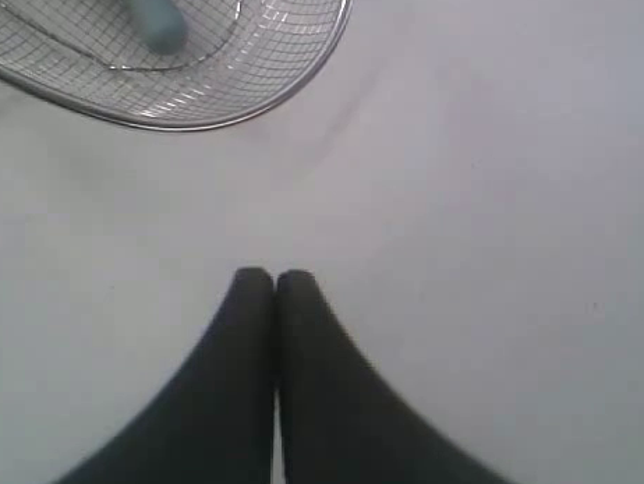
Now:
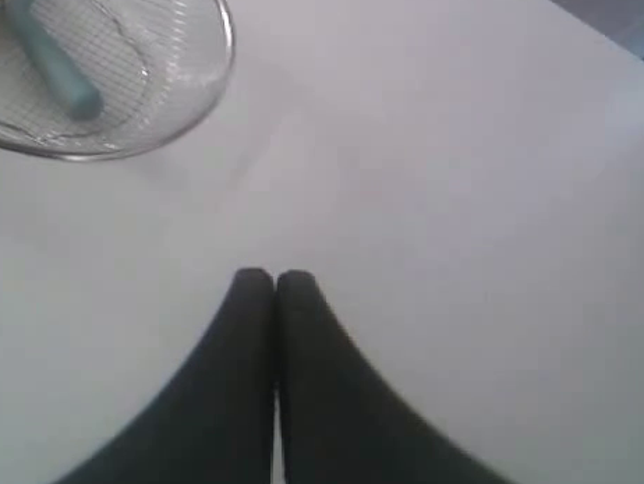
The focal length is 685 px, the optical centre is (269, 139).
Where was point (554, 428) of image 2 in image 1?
[637, 450]
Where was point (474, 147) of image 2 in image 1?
[617, 112]
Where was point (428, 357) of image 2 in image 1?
[517, 362]
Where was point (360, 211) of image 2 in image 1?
[468, 184]
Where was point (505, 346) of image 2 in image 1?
[604, 356]
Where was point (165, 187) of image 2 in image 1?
[249, 138]
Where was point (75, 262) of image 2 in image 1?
[142, 222]
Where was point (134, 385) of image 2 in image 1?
hidden
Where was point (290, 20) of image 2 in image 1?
out of view
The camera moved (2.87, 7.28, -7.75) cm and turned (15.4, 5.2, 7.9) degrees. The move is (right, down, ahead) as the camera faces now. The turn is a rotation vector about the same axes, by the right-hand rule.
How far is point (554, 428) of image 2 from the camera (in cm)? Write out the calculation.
Same point in image 1: (637, 450)
Lens distortion: small
Without the rotation = (637, 450) rotated by (-15.4, -5.2, -7.9) degrees = (669, 624)
Disparity in y = 624 − 428 = 196 px
Pixels from centre = 624 − 139 = 485 px
Depth = (focal length × move down − pixels from centre × move ahead) / disparity = (685 × 7.28 − 485 × (-7.75)) / 196 = (4986.8 − (-3758.75)) / 196 = 8745.55 / 196 = 44.6 cm
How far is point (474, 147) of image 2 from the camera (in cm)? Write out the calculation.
Same point in image 1: (617, 112)
Lens distortion: small
Without the rotation = (617, 112) rotated by (-15.4, -5.2, -7.9) degrees = (553, 253)
Disparity in y = 253 − 147 = 106 px
Pixels from centre = 253 − 139 = 114 px
Depth = (focal length × move down − pixels from centre × move ahead) / disparity = (685 × 7.28 − 114 × (-7.75)) / 106 = (4986.8 − (-883.5)) / 106 = 5870.3 / 106 = 55.4 cm
